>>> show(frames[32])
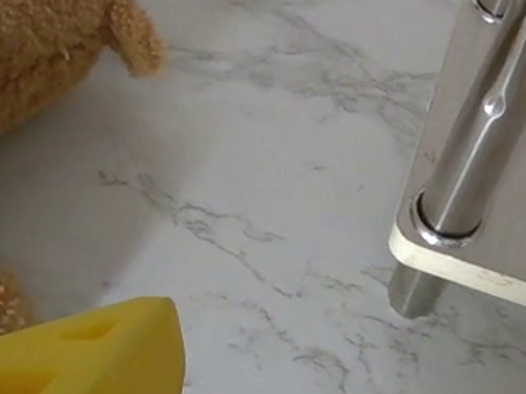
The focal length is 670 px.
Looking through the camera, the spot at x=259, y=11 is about 442 mm away.
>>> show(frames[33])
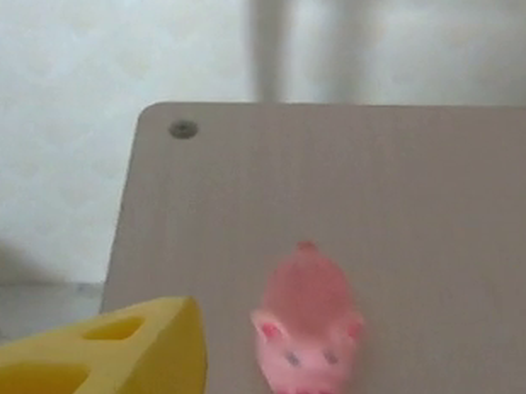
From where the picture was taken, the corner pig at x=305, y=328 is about 205 mm away.
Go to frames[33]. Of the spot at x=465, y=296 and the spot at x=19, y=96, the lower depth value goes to the spot at x=465, y=296.
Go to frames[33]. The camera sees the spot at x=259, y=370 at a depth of 223 mm.
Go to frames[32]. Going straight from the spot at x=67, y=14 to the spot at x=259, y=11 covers 160 mm.
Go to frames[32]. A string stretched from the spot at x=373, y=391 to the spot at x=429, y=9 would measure 287 mm.
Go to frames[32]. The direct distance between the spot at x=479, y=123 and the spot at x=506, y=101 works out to 15 mm.
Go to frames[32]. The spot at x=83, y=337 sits 85 mm from the camera.
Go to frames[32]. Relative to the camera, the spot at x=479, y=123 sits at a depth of 219 mm.
